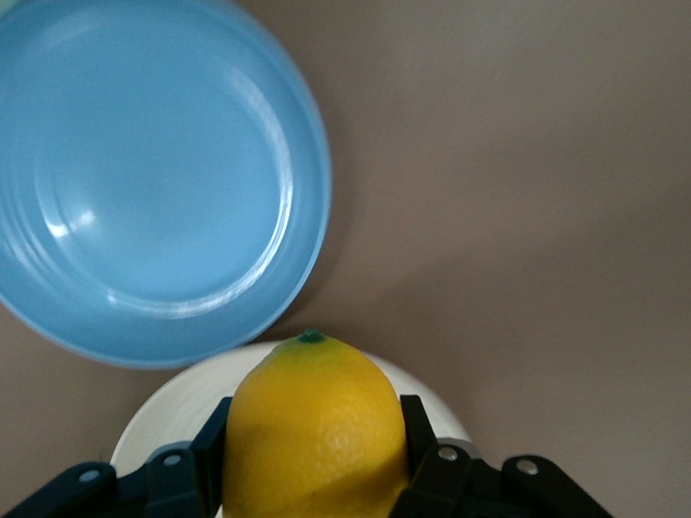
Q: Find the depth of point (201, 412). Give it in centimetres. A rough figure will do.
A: Approx. 25 centimeters.
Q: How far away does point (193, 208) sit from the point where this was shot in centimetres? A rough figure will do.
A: Approx. 23 centimeters.
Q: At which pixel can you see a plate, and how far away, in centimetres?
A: (178, 417), 24 centimeters
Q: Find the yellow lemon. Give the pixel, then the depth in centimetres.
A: (313, 426), 11 centimeters
